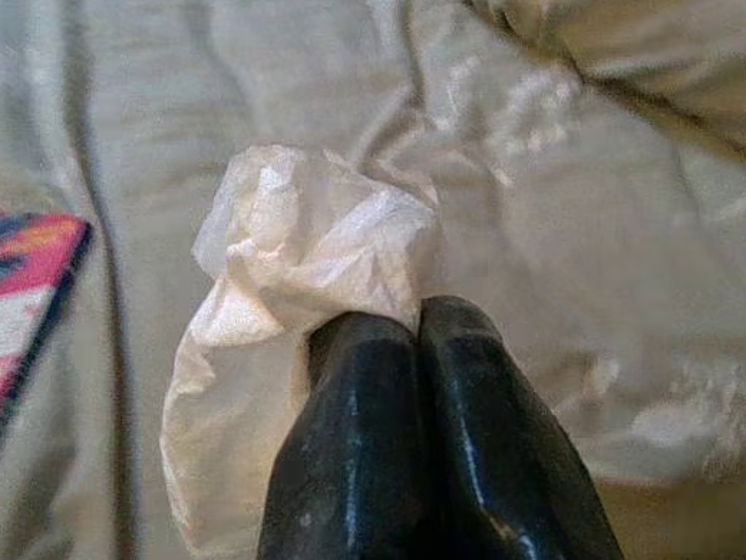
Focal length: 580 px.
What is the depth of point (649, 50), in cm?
39.0
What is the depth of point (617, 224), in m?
0.361
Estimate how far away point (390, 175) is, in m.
0.380
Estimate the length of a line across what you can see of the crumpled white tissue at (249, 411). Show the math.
True span ~ 8.0 cm
Opposite edges: (191, 546), (355, 171)
Span in the image = sqrt((355 - 191)**2 + (546 - 171)**2) = 409 px
